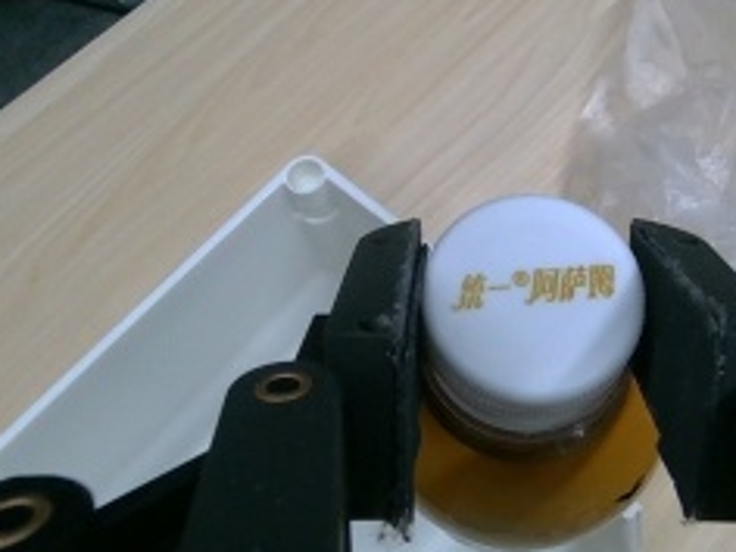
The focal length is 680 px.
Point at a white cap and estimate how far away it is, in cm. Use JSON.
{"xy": [534, 279], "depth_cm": 8.9}
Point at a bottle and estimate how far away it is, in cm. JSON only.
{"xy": [537, 428], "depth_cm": 8.6}
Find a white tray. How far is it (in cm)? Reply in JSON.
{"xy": [120, 422], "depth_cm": 29.5}
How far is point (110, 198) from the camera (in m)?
0.387
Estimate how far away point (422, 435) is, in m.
0.094
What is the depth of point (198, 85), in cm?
41.8
